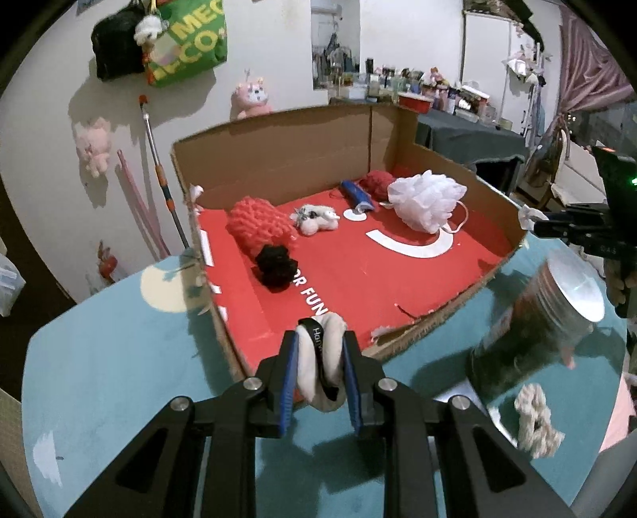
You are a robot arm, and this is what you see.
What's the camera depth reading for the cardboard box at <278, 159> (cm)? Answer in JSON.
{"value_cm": 29.7}

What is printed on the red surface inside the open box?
White lettering and a curved shape

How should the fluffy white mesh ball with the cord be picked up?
Grip it gently by its gathered mesh or lift it by its cord so it isn't crushed.

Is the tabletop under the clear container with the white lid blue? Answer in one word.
Yes

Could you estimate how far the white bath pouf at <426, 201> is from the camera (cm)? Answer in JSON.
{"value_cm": 26.1}

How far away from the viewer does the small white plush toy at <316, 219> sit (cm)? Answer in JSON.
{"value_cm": 29.6}

